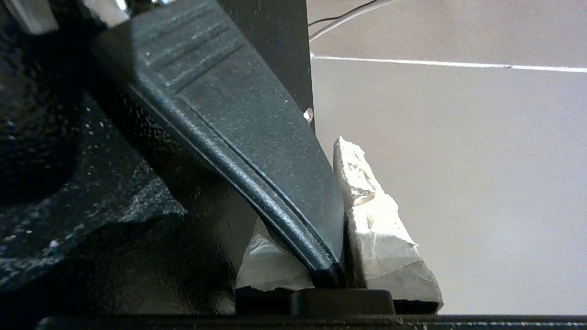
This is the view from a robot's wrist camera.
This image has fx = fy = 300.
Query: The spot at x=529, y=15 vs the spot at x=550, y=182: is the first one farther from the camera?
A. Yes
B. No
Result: B.
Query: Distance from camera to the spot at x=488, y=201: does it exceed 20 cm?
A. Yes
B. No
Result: A.
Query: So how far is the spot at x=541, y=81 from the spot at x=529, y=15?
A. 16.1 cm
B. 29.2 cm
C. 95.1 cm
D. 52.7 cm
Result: A.
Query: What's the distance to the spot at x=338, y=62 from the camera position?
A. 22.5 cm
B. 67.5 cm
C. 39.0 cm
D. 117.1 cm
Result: B.
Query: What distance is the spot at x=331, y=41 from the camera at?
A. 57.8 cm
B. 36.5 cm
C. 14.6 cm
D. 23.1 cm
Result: A.
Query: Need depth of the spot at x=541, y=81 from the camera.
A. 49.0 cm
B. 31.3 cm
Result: A.
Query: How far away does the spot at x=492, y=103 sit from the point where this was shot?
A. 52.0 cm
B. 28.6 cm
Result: A.
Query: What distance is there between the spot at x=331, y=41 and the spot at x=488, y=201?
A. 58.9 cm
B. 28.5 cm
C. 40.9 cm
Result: C.
